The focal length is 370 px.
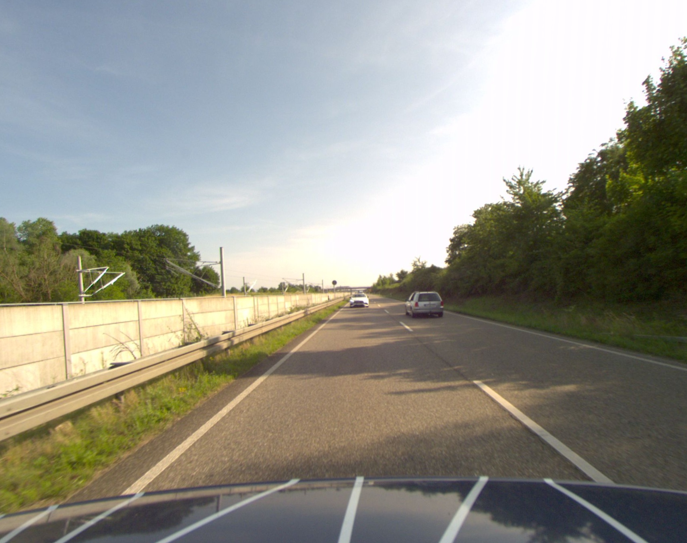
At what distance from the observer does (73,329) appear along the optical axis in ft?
50.0

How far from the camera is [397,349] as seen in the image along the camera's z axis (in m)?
10.2

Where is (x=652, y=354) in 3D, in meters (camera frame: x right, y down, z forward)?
(6.52, 1.75, 7.28)

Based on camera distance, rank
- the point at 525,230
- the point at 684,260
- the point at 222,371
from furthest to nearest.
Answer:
the point at 525,230, the point at 684,260, the point at 222,371

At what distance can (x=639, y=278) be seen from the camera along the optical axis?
13.3 m

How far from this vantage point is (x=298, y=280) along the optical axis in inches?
3033

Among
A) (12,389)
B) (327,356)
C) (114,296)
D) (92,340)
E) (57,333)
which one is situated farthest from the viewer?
(114,296)

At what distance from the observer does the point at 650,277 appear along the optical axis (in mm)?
13305

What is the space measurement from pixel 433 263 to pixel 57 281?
69.0 metres

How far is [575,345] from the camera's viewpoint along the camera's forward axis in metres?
9.45

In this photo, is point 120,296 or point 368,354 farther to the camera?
point 120,296

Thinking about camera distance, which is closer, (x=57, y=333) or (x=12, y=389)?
(x=12, y=389)

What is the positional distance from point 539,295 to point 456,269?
1539 centimetres

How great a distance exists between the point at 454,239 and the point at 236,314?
2386 inches

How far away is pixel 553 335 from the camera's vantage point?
35.9 ft

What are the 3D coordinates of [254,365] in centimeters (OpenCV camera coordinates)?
(-199, 215, 832)

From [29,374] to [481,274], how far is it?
2932 cm

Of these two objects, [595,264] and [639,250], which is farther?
[595,264]

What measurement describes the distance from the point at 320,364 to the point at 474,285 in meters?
27.0

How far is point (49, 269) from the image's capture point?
229ft

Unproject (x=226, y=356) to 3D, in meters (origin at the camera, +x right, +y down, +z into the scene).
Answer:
(-2.75, 2.04, 8.80)

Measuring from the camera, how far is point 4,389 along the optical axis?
12.2 metres

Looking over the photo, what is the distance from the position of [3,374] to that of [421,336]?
13749 millimetres
